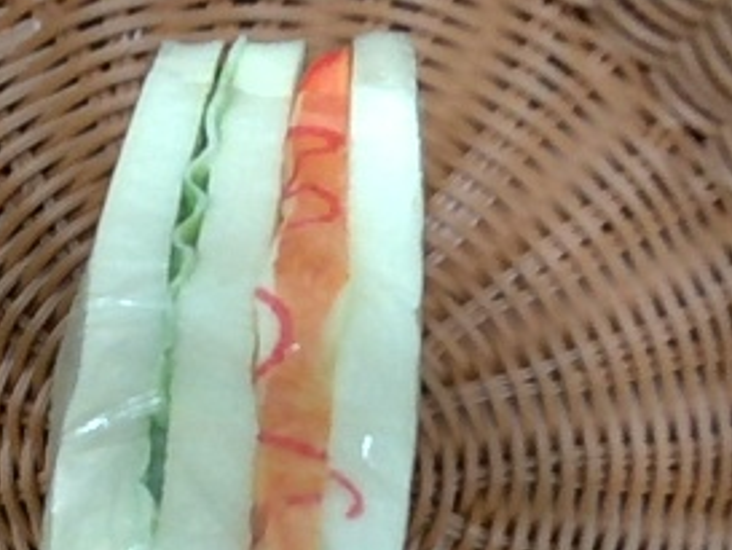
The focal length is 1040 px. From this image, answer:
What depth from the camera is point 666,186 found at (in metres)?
0.217

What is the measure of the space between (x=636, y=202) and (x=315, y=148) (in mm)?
84

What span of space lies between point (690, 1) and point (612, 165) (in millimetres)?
36

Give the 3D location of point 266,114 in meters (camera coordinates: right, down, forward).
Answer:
(-0.015, -0.024, 0.161)

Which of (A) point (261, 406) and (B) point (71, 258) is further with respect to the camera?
(B) point (71, 258)

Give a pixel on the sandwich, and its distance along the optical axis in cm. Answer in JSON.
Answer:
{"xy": [231, 505], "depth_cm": 13.2}

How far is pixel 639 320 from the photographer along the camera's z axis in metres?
0.220

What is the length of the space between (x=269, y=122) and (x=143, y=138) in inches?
0.77

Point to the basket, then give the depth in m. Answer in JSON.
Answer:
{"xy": [711, 371], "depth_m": 0.222}

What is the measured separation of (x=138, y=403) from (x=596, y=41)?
0.410 ft

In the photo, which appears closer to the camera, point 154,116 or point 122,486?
point 122,486

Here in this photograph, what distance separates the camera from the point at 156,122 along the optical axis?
0.161 metres

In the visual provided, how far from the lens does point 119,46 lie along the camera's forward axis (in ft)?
0.689

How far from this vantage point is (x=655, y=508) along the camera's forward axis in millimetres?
224

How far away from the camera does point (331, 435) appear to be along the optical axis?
0.138 meters

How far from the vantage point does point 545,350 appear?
221 mm

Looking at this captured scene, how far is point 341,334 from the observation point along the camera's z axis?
144mm

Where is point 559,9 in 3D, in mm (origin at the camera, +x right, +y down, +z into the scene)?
(38, -52, 213)
